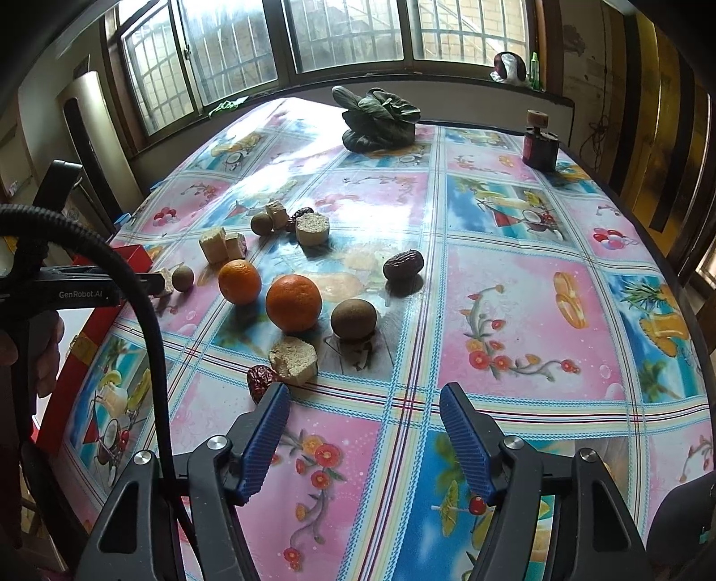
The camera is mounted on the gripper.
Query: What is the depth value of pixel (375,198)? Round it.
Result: Estimated at 27 centimeters.
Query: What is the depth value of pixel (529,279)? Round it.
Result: Estimated at 18 centimeters.
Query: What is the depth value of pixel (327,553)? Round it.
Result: Estimated at 9 centimeters.
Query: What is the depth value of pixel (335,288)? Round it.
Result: Estimated at 19 centimeters.
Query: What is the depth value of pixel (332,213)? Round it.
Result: Estimated at 26 centimeters.
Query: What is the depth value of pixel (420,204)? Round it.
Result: Estimated at 25 centimeters.
